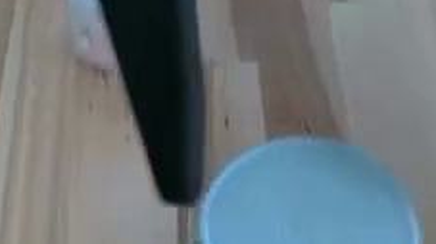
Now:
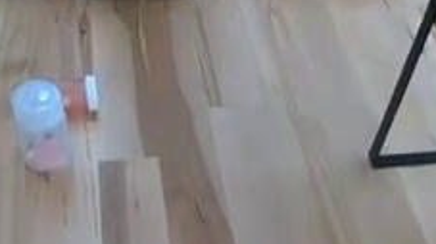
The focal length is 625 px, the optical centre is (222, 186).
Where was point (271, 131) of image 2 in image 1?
[411, 41]
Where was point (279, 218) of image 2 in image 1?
[420, 161]
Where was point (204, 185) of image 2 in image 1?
[318, 106]
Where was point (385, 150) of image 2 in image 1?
out of view
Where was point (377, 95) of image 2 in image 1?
out of view
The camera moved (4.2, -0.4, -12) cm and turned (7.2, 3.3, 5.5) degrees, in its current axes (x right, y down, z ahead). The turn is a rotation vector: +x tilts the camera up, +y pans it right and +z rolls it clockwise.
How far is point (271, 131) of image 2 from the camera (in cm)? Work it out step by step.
In image 1: (411, 41)
Lens distortion: small
With the camera's turn undone = (411, 41) rotated by (-7.2, -3.3, -5.5) degrees = (358, 108)
Parallax in x = 358 - 271 = 87 px
Pixels from centre = 358 - 222 = 136 px
Depth = (focal length · move right - pixels from centre · move ahead) / parallax = (625 · 4.2 - 136 · (-12)) / 87 = (2625 - (-1632)) / 87 = 4257 / 87 = 48.9 cm
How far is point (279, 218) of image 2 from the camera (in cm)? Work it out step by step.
In image 1: (420, 161)
Lens distortion: small
With the camera's turn undone = (420, 161) rotated by (-7.2, -3.3, -5.5) degrees = (382, 222)
Parallax in x = 382 - 279 = 103 px
Pixels from centre = 382 - 222 = 160 px
Depth = (focal length · move right - pixels from centre · move ahead) / parallax = (625 · 4.2 - 160 · (-12)) / 103 = (2625 - (-1920)) / 103 = 4545 / 103 = 44.1 cm
